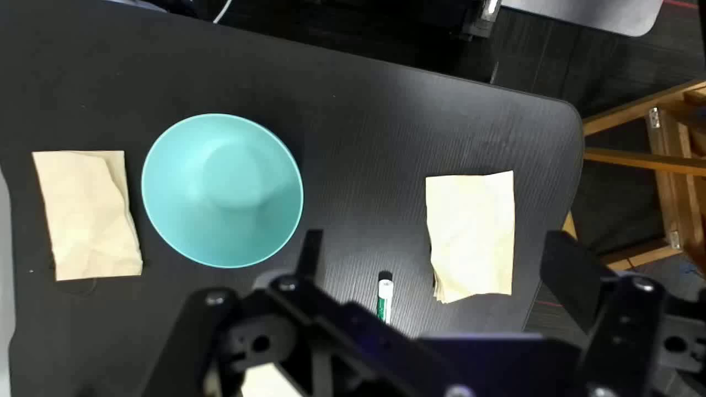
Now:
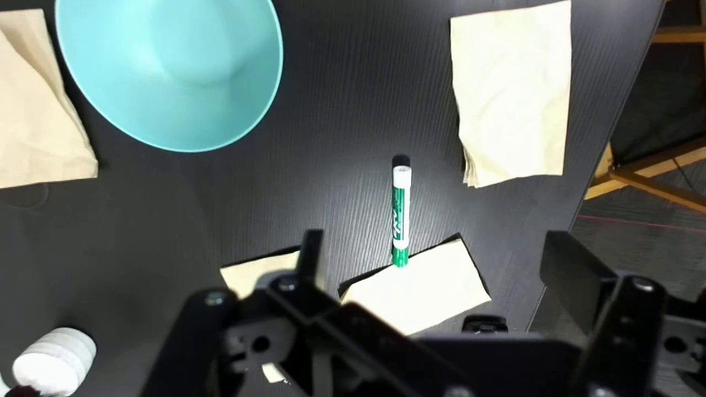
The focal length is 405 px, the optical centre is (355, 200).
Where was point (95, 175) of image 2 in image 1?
[139, 273]
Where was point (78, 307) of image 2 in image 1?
[98, 382]
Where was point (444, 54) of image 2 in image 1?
[421, 201]
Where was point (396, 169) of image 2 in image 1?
[381, 282]
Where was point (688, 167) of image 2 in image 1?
[642, 267]
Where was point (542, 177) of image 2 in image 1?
[495, 295]
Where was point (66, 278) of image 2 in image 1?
[94, 355]
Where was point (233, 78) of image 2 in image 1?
[260, 208]
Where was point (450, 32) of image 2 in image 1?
[426, 186]
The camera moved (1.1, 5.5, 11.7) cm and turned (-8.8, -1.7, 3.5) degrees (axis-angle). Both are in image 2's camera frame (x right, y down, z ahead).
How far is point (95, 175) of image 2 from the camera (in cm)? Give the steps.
In image 1: (139, 273)
Lens distortion: small
With the camera's turn undone = (139, 273) rotated by (8.8, 1.7, -3.5) degrees = (161, 222)
Shift in x = 161 - 95 = 66 px
Pixels from centre = 161 - 355 = -194 px
Depth = (focal length * move right - pixels from centre * move ahead) / shift = (405 * 1.1 - (-194) * 11.7) / 66 = (445.5 - (-2269.8)) / 66 = 2715.3 / 66 = 41.1 cm
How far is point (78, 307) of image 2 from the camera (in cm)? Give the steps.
In image 1: (98, 382)
Lens distortion: small
With the camera's turn undone = (98, 382) rotated by (8.8, 1.7, -3.5) degrees = (137, 323)
Shift in x = 137 - 78 = 59 px
Pixels from centre = 137 - 355 = -218 px
Depth = (focal length * move right - pixels from centre * move ahead) / shift = (405 * 1.1 - (-218) * 11.7) / 59 = (445.5 - (-2550.6)) / 59 = 2996.1 / 59 = 50.8 cm
